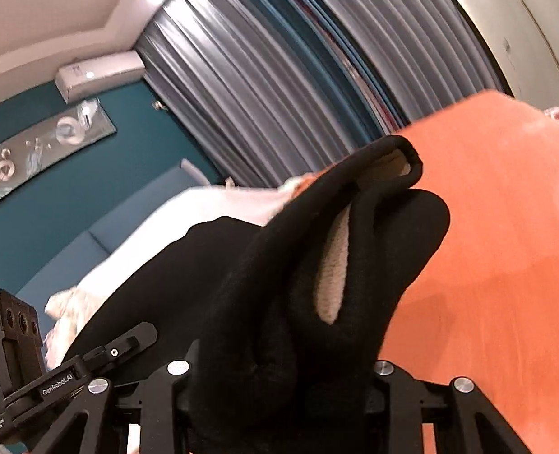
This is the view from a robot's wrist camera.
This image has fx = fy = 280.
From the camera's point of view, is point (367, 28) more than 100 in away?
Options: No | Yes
No
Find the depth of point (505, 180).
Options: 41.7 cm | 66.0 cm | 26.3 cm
41.7 cm
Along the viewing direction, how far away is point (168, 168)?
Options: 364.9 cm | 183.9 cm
183.9 cm
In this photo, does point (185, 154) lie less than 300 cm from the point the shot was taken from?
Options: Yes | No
Yes
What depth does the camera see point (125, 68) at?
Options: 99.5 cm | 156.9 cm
156.9 cm
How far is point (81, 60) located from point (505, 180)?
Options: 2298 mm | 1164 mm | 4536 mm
2298 mm
